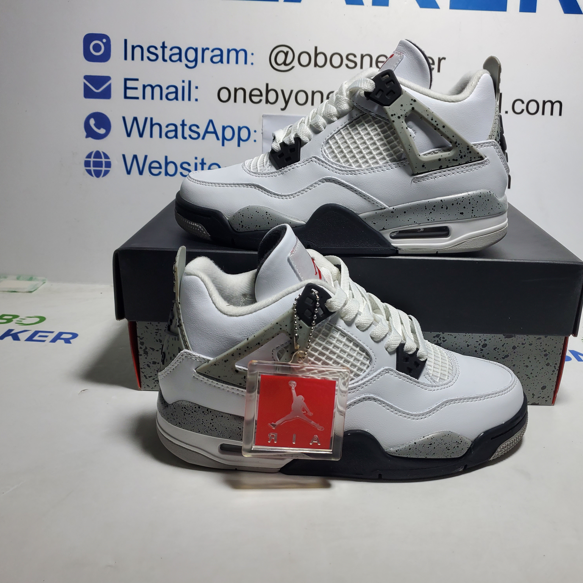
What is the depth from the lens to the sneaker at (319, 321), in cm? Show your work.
Edge pixels: (156, 407), (527, 407)
Physical span parallel to the image plane ~ 25.6 cm
Span in pixels = 527 - 156 = 371 px
Focal length ~ 590 px
Distance = focal length * physical span / span in pixels = 590 * 25.6 / 371 = 40.7 cm
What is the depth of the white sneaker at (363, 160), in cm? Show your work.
Edge pixels: (187, 176), (510, 176)
Physical span parallel to the image plane ~ 25.0 cm
Span in pixels = 510 - 187 = 323 px
Distance = focal length * physical span / span in pixels = 590 * 25.0 / 323 = 45.7 cm
